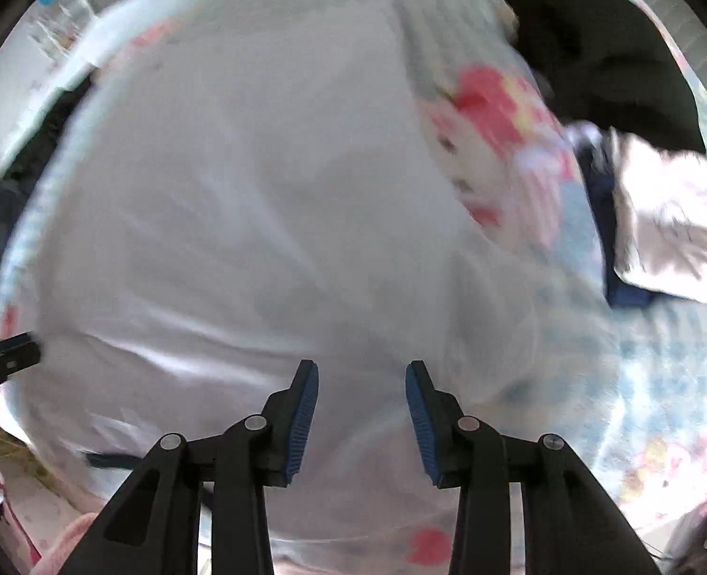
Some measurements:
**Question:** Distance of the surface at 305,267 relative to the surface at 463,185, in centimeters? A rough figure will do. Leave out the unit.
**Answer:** 12

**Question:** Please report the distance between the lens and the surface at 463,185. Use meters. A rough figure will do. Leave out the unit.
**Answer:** 0.18

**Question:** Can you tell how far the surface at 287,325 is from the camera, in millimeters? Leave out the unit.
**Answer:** 165

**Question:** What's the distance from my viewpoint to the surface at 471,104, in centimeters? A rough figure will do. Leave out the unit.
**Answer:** 20

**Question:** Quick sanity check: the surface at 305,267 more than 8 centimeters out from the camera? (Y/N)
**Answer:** Y

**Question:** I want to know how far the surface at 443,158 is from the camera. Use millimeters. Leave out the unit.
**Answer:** 189

